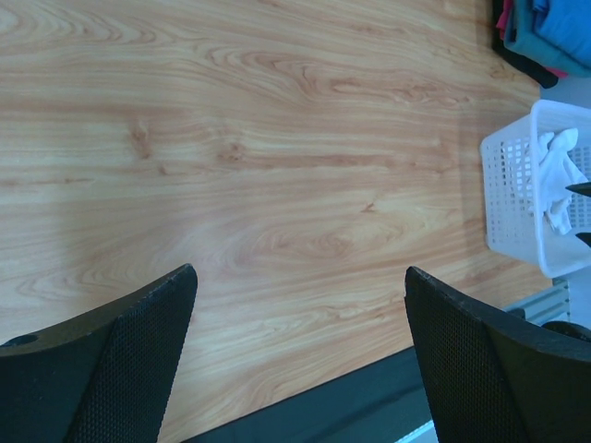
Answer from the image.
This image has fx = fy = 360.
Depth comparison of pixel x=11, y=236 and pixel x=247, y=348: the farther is pixel x=247, y=348.
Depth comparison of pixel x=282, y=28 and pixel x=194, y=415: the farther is pixel x=282, y=28.
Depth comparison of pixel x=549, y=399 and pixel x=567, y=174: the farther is pixel x=567, y=174.
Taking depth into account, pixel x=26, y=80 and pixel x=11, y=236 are 12.2cm apart.
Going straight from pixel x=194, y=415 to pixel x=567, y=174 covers 76.8cm.
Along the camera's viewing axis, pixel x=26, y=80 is 27.9cm out.
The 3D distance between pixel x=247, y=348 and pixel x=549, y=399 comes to 34.5cm.
